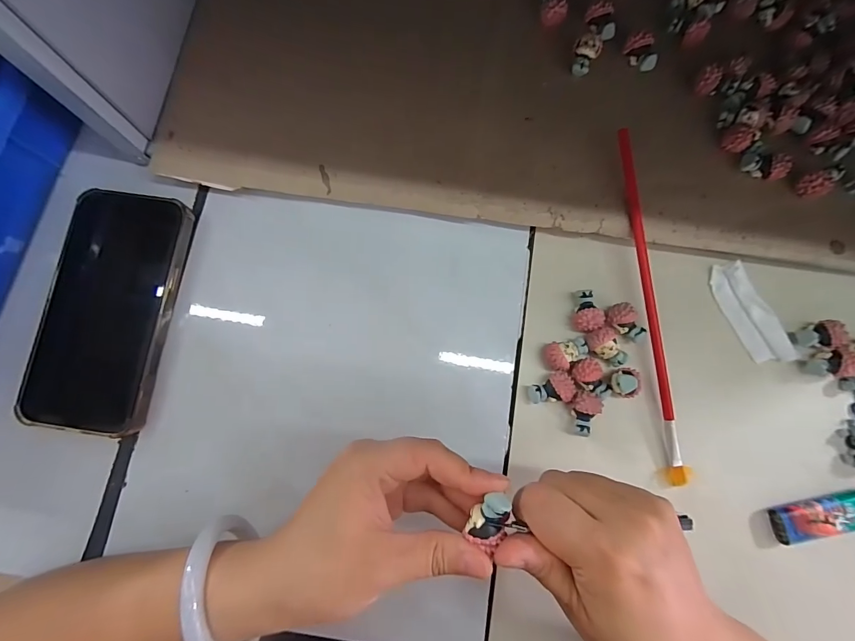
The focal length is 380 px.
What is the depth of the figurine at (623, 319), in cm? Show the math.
Edges: (615, 304), (634, 340)
True size across the line of sight ≈ 2.9 cm
Size in pixels = √((634 - 615)² + (340 - 304)²) = 41 px
Depth = focal length × true size / size in pixels = 380 × 2.9 / 41 = 26.9 cm
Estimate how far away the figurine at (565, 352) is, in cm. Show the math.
Edges: (542, 359), (588, 350)
True size across the line of sight ≈ 3.2 cm
Size in pixels = √((588 - 542)² + (359 - 350)²) = 47 px
Depth = focal length × true size / size in pixels = 380 × 3.2 / 47 = 25.9 cm
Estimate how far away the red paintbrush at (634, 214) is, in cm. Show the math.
Edges: (627, 130), (677, 486)
True size across the line of sight ≈ 25.0 cm
Size in pixels = √((677 - 627)² + (486 - 130)²) = 359 px
Depth = focal length × true size / size in pixels = 380 × 25.0 / 359 = 26.5 cm
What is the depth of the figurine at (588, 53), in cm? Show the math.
Edges: (597, 33), (571, 74)
True size across the line of sight ≈ 3.6 cm
Size in pixels = √((597 - 571)² + (74 - 33)²) = 49 px
Depth = focal length × true size / size in pixels = 380 × 3.6 / 49 = 27.9 cm
